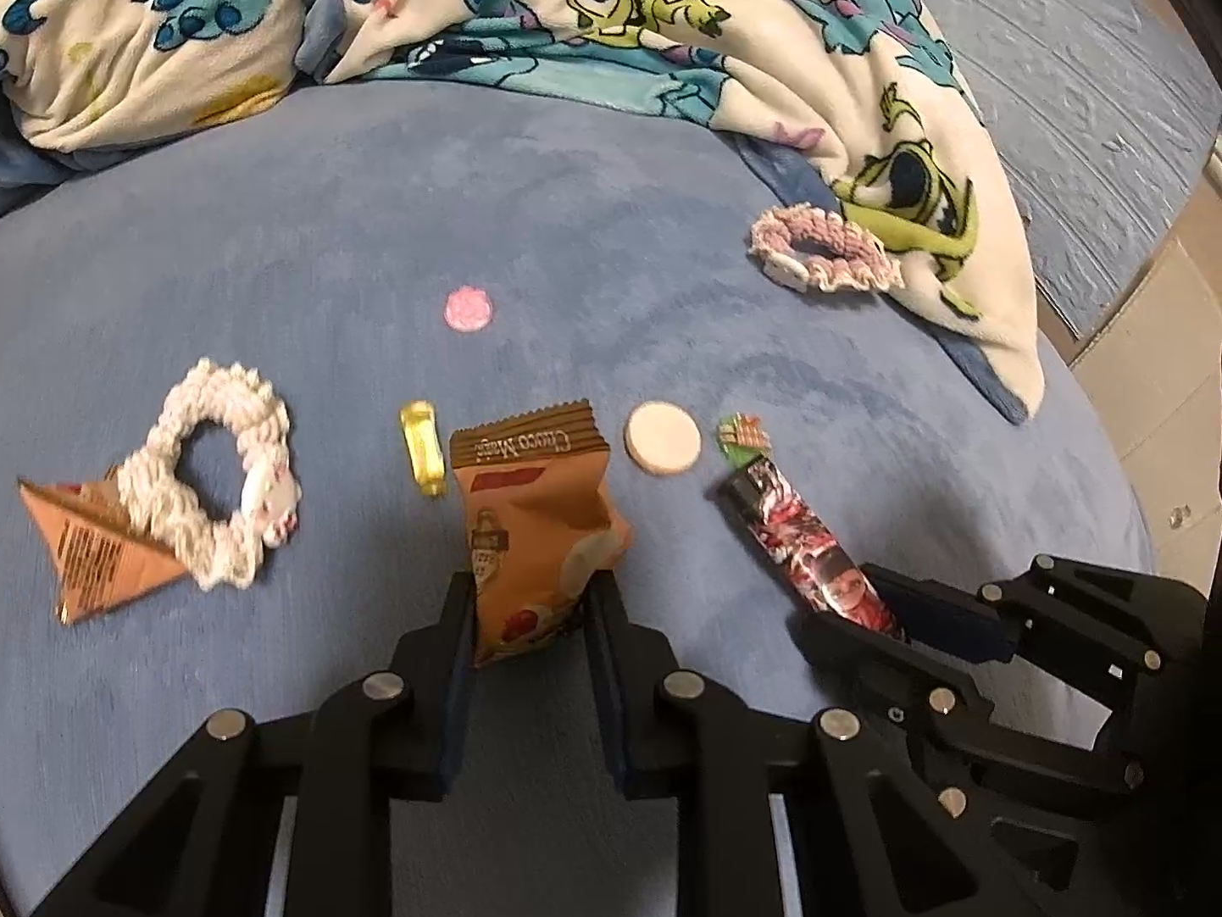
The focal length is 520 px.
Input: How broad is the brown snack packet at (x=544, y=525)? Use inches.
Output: about 1.2in
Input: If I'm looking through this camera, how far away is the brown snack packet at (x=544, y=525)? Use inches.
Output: about 4.2in
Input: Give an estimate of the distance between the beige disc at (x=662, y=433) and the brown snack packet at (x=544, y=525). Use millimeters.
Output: about 71mm
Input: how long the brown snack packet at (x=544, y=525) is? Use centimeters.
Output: about 4.9cm
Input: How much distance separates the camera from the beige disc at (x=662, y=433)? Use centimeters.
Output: about 16.2cm
